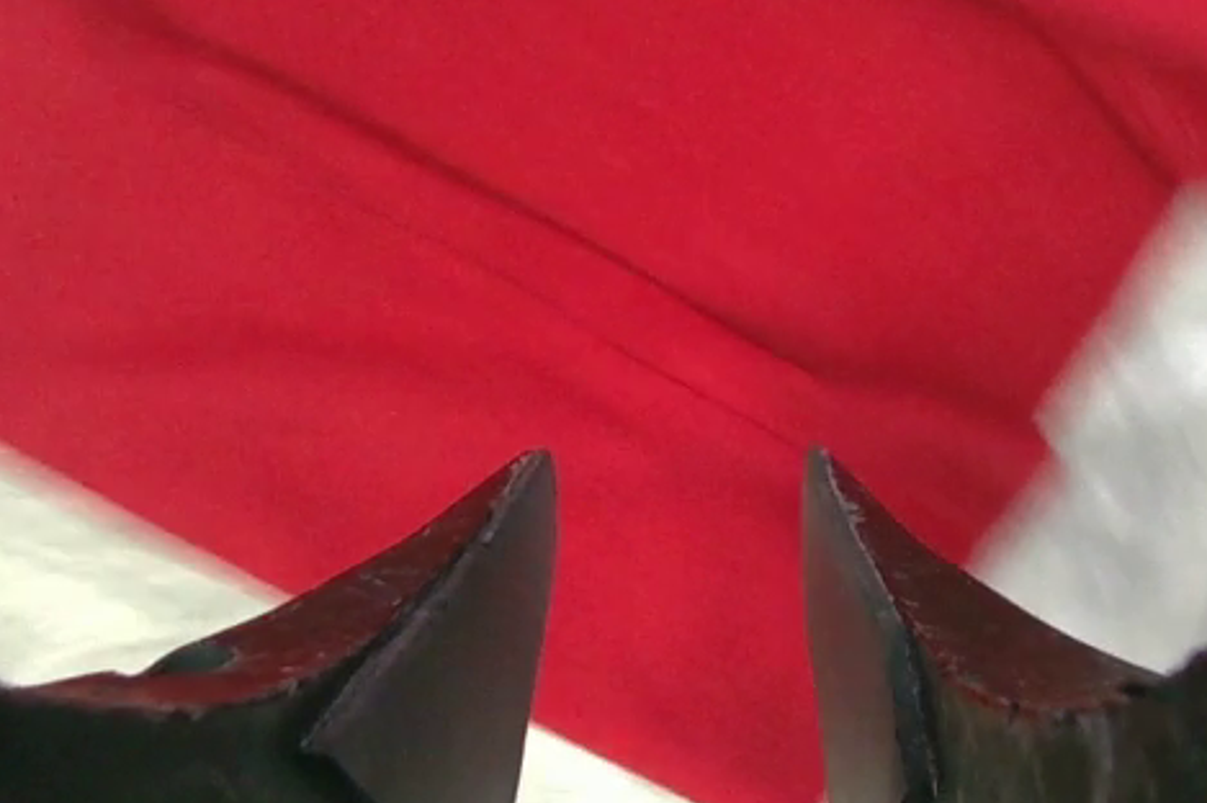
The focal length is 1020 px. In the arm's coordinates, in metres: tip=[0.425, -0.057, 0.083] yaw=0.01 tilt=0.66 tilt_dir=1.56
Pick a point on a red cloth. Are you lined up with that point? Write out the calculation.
Red cloth: pixel (377, 114)
Going straight down, the gripper lands at: (685, 369)
Offset right in the image ≈ -0.062 m
Offset up in the image ≈ 0.054 m
Image right, in the arm's axes = (cos(yaw), sin(yaw)) = (cos(0.01), sin(0.01)) = (1.000, 0.010)
Image up, in the arm's axes = (-sin(yaw), cos(yaw)) = (-0.010, 1.000)
Move = offset right × image right + offset up × image up = -0.062 × (1.000, 0.010) + 0.054 × (-0.010, 1.000) = (-0.063, 0.053) m
Target = tip + move = (0.425, -0.057) + (-0.063, 0.053) = (0.362, -0.004) m
Distance to move = √((-0.063)² + 0.053²) = 0.082 m
Lined up (within 0.02 m)? 0.082 ≥ 0.02, so no
